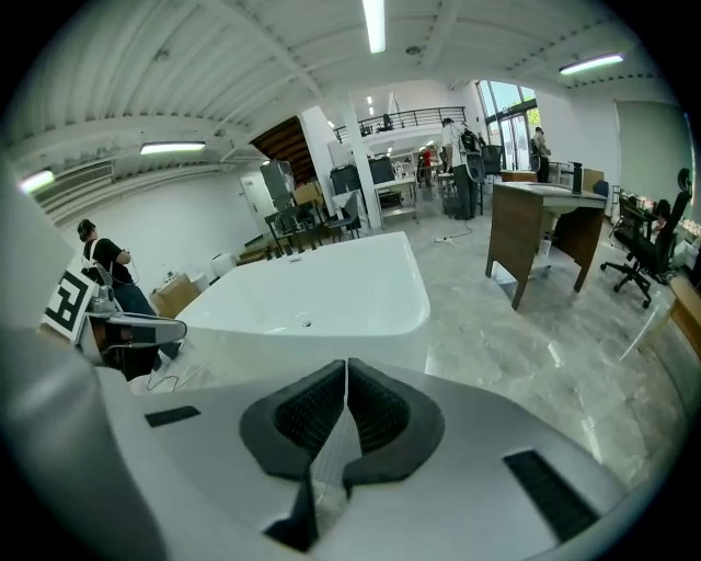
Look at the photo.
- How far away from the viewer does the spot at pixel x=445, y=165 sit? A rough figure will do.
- ~10 ft.
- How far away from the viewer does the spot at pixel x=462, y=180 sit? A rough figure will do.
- ~7 ft.
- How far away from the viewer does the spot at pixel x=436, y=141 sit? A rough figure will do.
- ~12 ft.
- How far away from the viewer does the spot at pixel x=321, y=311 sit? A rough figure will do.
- ~4 ft.
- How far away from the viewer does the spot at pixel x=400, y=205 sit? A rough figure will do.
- ~11 ft.
